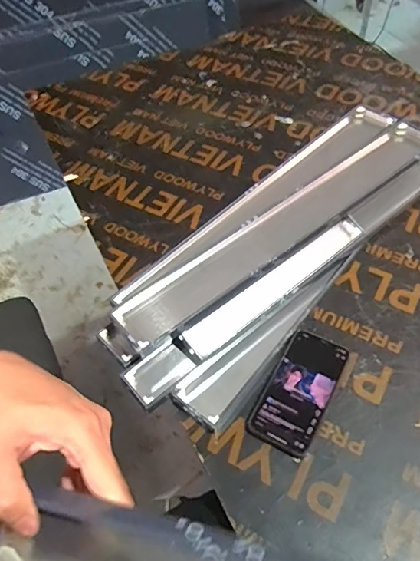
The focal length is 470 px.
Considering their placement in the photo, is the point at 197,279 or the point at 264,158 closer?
the point at 197,279

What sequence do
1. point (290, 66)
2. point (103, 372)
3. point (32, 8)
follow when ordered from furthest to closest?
point (32, 8), point (103, 372), point (290, 66)

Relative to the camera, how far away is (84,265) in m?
1.675

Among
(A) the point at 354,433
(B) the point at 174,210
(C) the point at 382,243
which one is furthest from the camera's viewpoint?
(B) the point at 174,210

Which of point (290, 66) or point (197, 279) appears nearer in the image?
point (197, 279)

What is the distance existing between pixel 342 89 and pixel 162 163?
431 millimetres

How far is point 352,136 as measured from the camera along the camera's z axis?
2.730 feet

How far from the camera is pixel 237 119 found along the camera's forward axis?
3.132ft

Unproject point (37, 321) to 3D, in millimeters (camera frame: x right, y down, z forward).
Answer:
(-414, 98, 1119)

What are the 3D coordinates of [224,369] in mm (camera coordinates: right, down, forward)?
(20, 118, 620)

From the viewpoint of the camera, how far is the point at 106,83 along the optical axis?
1.043 meters

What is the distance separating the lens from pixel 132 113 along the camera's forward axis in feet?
3.189

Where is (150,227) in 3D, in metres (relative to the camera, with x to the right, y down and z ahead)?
(-0.100, -0.089, 0.784)

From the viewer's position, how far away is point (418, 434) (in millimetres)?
554

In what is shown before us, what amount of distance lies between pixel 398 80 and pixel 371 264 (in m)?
0.526

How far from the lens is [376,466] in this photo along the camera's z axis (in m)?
0.534

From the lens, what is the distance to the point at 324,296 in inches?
26.56

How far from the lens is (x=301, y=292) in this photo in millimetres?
672

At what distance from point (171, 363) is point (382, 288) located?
12.67 inches

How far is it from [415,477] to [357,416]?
0.086m

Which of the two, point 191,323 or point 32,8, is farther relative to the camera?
point 32,8

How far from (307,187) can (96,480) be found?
56.1 centimetres

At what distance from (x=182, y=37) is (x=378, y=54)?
3.307ft
